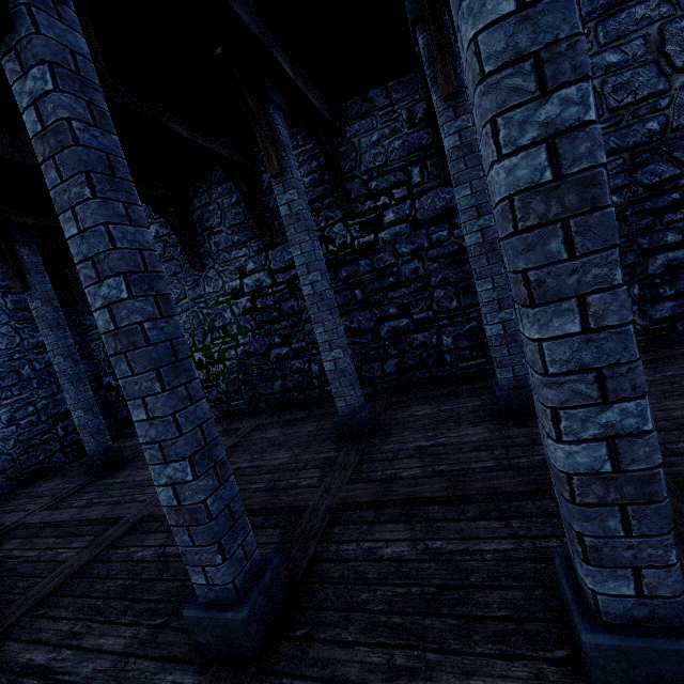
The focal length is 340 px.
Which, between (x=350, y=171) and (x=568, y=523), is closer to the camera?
(x=568, y=523)

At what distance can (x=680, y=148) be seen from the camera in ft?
17.8

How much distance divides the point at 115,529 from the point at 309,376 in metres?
4.45

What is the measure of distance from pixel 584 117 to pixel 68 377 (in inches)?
362

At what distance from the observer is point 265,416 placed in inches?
319

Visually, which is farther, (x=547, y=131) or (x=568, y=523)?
(x=568, y=523)

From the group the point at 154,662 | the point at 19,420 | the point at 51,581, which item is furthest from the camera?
the point at 19,420

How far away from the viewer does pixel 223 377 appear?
9242mm

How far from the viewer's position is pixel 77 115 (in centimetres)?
201

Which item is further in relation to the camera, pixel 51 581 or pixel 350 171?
pixel 350 171

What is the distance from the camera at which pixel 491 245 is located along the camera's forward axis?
4.36 metres

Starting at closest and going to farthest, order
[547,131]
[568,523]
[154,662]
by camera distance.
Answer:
[547,131] → [568,523] → [154,662]

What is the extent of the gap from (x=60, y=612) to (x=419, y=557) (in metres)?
3.55

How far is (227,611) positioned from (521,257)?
277 centimetres

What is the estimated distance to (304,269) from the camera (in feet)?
17.0

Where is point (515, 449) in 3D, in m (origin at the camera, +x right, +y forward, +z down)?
(1.98, 3.89, 1.22)

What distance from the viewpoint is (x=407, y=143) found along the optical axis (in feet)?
22.1

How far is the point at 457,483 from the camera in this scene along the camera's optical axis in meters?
3.52

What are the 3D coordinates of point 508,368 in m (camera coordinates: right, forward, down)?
(2.23, 4.59, 0.35)

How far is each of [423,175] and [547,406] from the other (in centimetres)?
641

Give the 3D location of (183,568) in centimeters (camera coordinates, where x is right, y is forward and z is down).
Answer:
(-162, 349, 231)

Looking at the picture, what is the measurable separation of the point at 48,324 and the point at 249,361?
13.8 ft

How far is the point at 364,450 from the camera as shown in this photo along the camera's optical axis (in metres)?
4.94
